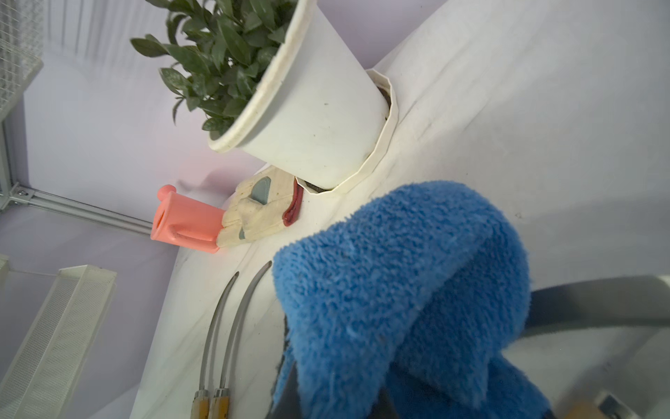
Given 29 cm, is the grey blade @ x=598, y=300 nearer the camera than that? Write 1 for yes and 0 for no. 1
Given 50 cm, is the spot at x=406, y=74 nearer the camera than that? Write 1 for yes and 0 for no. 1
Given 28 cm, is the spot at x=247, y=275 nearer the camera than that? Write 1 for yes and 0 for no. 0
Given 27 cm, is the spot at x=518, y=350 nearer the camera than that? Write 1 for yes and 0 for no. 1
Given 9 cm, is the spot at x=543, y=331 nearer the camera than that? Write 1 for yes and 0 for no. 0
Given 20 cm, is the spot at x=75, y=346 nearer the camera than that? Write 1 for yes and 0 for no. 0
Tell me the distance between the grey blade @ x=598, y=300 and the spot at x=406, y=74. 24.8 cm
